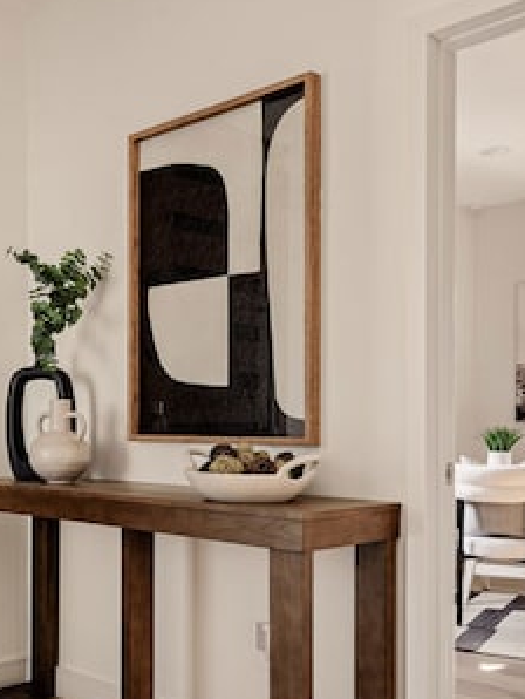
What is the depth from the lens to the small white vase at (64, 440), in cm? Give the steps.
Edge pixels: (59, 397), (59, 484)
True size parallel to the image plane ~ 29.1 cm
Size in pixels = 484 - 397 = 87 px
Focal length ~ 980 px
Depth = focal length * true size / size in pixels = 980 * 29.1 / 87 = 327.8 cm
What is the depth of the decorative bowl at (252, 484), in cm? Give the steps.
Edge pixels: (190, 486), (317, 470)
True size parallel to the image plane ~ 33.8 cm
Size in pixels = sqrt((317 - 190)**2 + (486 - 470)**2) = 128 px
Depth = focal length * true size / size in pixels = 980 * 33.8 / 128 = 258.8 cm
